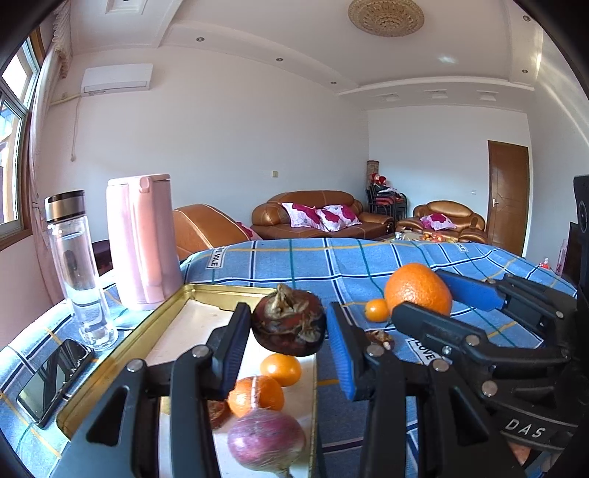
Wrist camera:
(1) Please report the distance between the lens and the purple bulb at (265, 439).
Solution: 9.7 cm
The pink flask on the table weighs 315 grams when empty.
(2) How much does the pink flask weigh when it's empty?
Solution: 315 grams
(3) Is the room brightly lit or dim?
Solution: Brightly lit
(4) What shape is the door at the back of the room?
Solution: Rectangular
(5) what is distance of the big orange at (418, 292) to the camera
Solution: 10.6 cm
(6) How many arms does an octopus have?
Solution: Eight
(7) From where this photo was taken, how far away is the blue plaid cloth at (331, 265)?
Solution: 44.5 cm
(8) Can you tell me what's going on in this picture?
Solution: A black gripper holds a dark round fruit above a tray of produce on a cloth-covered table in a living room.
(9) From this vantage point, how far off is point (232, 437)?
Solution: 10.2 cm
